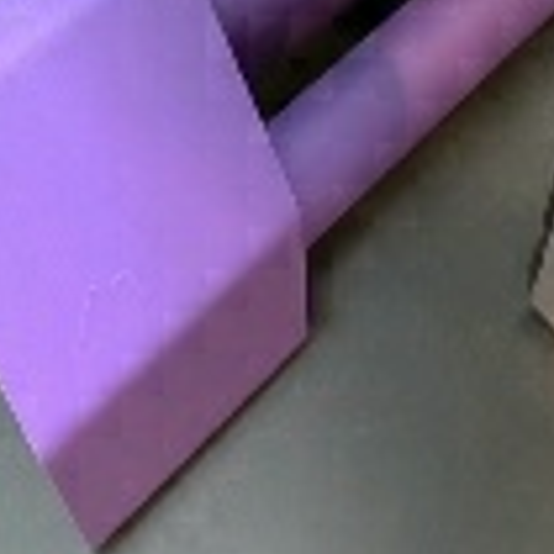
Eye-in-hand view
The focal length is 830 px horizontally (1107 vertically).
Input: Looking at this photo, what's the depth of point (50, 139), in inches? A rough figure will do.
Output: 4
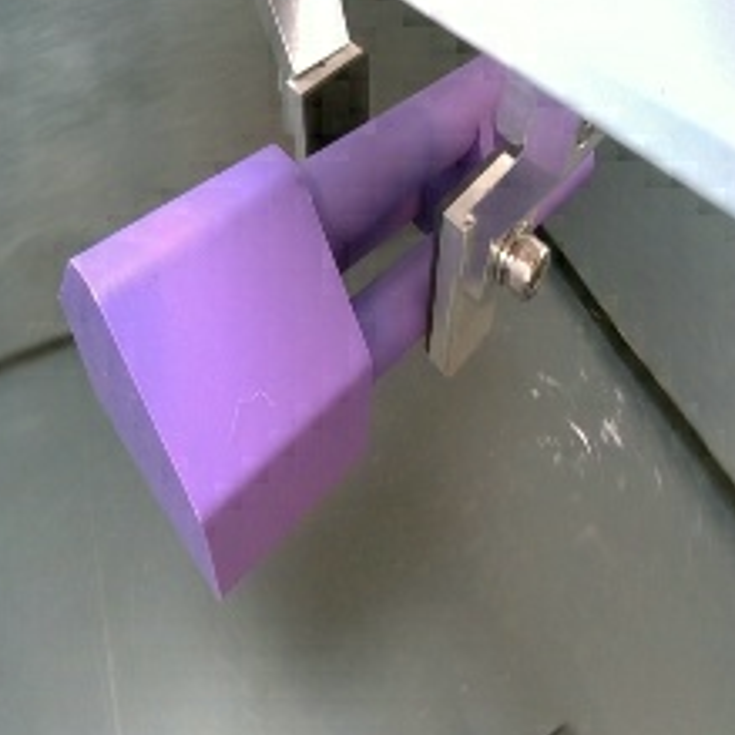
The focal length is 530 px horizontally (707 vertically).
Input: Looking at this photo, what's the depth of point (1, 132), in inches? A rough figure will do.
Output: 9
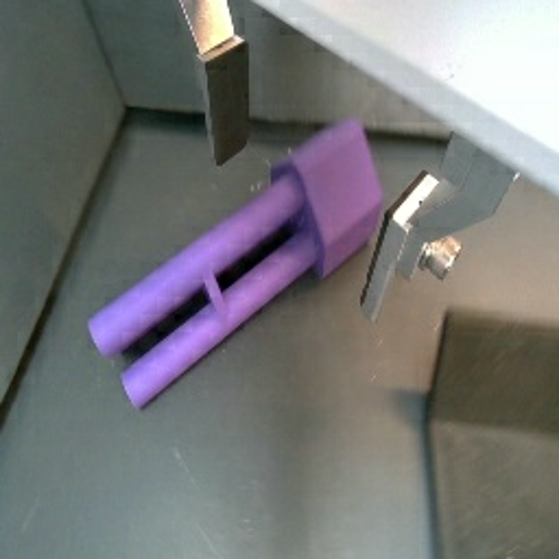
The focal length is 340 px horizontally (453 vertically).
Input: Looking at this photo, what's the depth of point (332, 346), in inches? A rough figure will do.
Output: 7
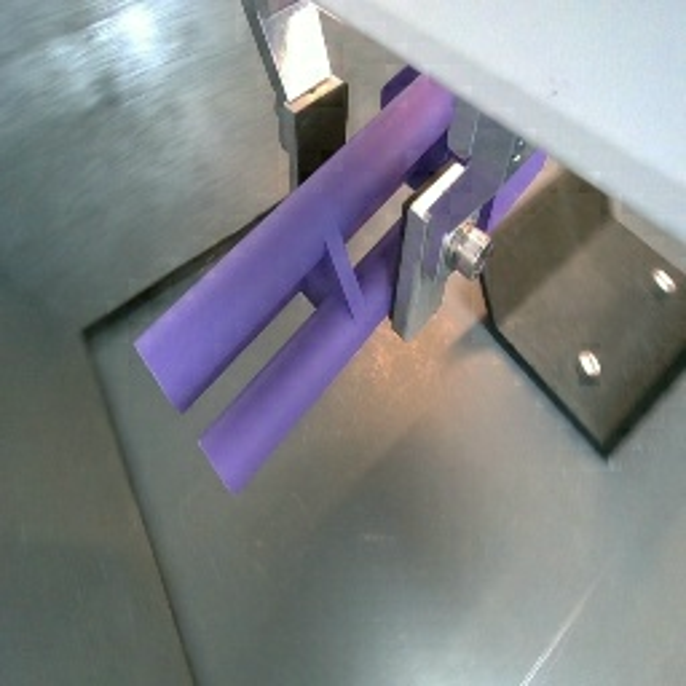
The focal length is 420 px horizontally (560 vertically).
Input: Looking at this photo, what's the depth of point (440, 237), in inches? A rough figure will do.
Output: 4
